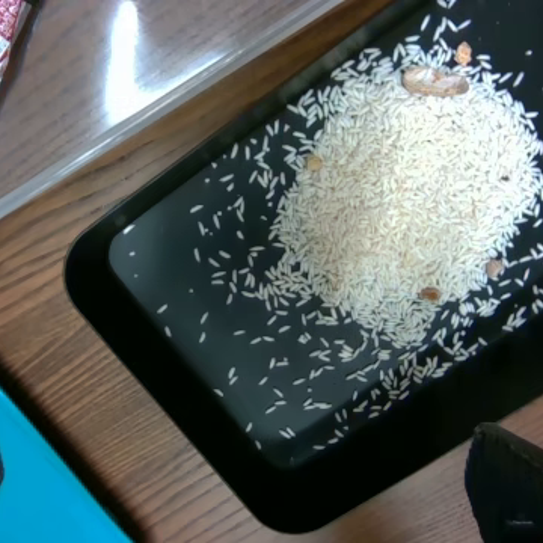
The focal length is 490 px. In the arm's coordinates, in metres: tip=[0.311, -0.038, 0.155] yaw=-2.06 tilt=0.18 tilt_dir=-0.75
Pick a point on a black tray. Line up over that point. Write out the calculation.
Black tray: at (297, 484)
Spot straight below the gripper: (218, 258)
Error right in the image: about 0.044 m
Error up in the image: about -0.128 m
Image right, in the arm's axes = (cos(yaw), sin(yaw)) = (cos(-2.06), sin(-2.06)) = (-0.470, -0.883)
Image up, in the arm's axes = (-sin(yaw), cos(yaw)) = (0.883, -0.470)
Move = error right * image right + error up * image up = 0.044 * (-0.470, -0.883) + (-0.128) * (0.883, -0.470) = (-0.134, 0.021) m
Target = tip + move = (0.311, -0.038) + (-0.134, 0.021) = (0.177, -0.017) m
Length of the move = sqrt((-0.134)^2 + 0.021^2) = 0.136 m
Lined up before the move (within 0.02 m)? 0.136 >= 0.02, so no
